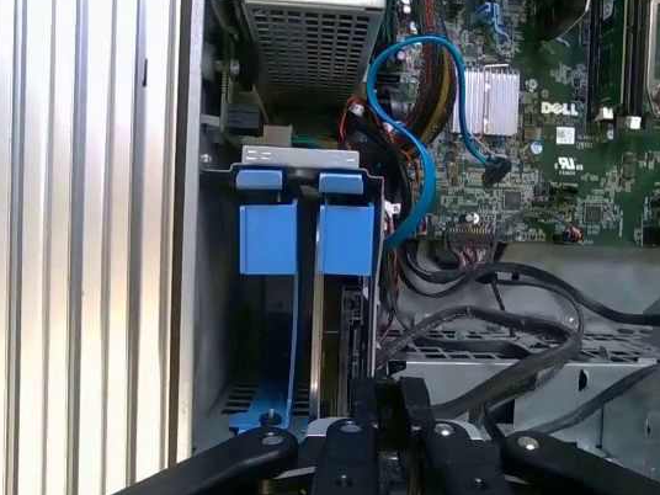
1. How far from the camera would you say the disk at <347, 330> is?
Around 192 millimeters.
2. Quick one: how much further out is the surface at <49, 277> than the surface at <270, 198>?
Around 146 millimeters.
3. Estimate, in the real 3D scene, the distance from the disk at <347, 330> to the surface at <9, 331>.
Around 268 millimeters.
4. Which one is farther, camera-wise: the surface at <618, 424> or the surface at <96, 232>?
The surface at <96, 232>.
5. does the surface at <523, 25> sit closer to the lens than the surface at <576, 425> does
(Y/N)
N.
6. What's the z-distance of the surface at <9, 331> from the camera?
Around 336 millimeters.
